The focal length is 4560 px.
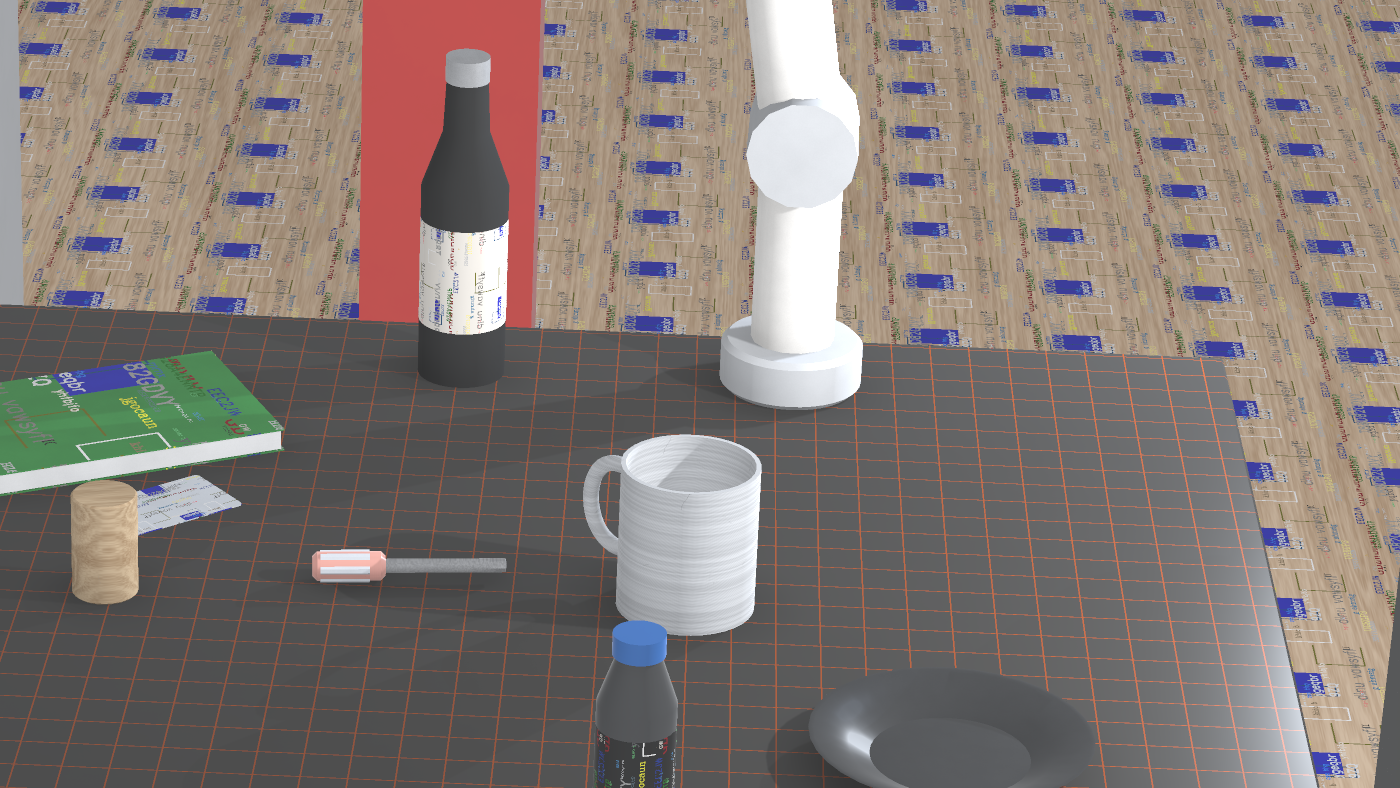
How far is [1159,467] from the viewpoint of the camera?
306.4cm

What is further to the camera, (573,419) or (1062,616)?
(573,419)

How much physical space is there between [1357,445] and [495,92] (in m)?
1.08

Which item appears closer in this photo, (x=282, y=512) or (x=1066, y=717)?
(x=1066, y=717)

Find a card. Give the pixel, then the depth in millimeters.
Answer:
(180, 503), 2947 millimeters

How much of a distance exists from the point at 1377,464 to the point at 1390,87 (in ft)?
4.20

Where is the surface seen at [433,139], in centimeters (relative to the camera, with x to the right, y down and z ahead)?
(-30.8, -29.4, 527.0)

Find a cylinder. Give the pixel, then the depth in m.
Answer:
(104, 542), 2.795 m

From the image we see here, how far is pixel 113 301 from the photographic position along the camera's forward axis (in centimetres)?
552.7

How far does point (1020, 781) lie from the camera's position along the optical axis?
2649 mm

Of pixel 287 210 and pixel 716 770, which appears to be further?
pixel 287 210

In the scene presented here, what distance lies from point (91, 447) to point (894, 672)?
0.59 metres

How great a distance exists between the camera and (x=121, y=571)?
2808mm

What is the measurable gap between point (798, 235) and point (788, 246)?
1.1 cm

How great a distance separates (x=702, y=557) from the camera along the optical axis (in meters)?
2.79

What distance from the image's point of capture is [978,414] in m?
3.13

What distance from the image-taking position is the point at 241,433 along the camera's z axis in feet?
9.89

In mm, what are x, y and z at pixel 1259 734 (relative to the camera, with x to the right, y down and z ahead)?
(334, 203, 2724)

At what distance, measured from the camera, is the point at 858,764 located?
2647 mm
